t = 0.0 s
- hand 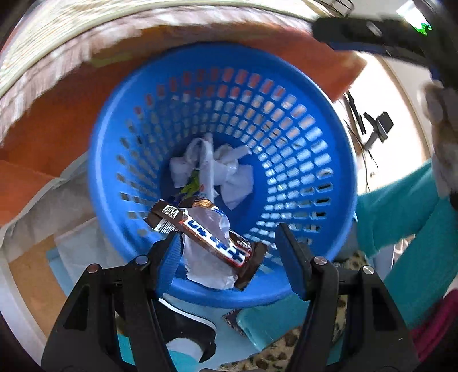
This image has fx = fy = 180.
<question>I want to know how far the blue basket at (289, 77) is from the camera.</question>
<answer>~17.5 centimeters</answer>
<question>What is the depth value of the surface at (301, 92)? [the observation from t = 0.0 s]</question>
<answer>~18.2 centimeters</answer>
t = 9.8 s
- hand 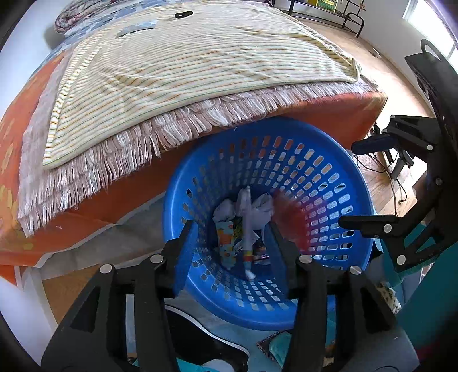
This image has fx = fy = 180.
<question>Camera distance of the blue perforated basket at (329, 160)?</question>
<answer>~22.4 centimeters</answer>
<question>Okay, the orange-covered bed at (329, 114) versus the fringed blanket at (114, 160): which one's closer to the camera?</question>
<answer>the fringed blanket</answer>
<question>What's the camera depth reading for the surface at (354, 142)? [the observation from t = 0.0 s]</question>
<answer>~54.9 centimeters</answer>
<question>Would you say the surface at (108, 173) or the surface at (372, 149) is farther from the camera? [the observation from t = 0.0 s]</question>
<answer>the surface at (372, 149)</answer>
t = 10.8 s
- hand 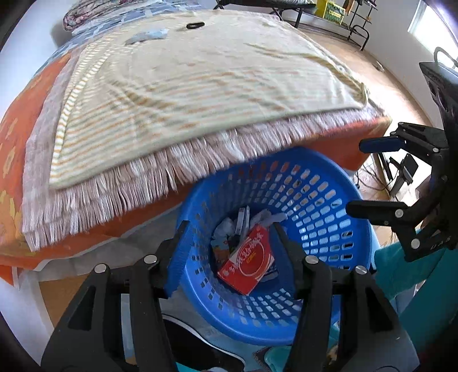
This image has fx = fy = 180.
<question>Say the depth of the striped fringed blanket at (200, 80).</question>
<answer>~17.6 centimeters</answer>
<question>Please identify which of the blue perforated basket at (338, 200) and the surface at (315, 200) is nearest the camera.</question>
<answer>the blue perforated basket at (338, 200)</answer>
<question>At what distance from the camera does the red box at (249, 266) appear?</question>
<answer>~31.4 centimeters</answer>
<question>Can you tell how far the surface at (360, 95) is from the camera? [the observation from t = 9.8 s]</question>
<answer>~20.0 centimeters</answer>
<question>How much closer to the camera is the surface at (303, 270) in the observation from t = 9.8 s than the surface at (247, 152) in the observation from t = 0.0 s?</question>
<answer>26.9 centimeters</answer>
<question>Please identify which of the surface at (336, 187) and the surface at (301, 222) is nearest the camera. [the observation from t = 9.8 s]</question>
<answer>the surface at (336, 187)</answer>
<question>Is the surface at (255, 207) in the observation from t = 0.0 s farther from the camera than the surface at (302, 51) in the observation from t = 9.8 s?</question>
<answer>yes</answer>
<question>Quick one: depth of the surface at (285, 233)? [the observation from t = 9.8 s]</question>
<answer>~36.9 centimeters</answer>
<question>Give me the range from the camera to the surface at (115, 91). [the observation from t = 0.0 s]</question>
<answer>~10.9 centimeters</answer>
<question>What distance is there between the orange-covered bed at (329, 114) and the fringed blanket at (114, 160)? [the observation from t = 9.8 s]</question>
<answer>~26.8 centimeters</answer>
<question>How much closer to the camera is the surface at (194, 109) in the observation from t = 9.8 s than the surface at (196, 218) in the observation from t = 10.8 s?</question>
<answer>6.5 centimeters</answer>
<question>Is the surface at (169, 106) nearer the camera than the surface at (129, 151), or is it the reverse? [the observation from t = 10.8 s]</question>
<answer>the surface at (129, 151)</answer>
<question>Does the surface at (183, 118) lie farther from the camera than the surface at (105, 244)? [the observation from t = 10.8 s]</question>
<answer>no</answer>
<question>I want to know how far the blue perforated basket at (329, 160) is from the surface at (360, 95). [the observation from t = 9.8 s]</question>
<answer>~12.9 centimeters</answer>
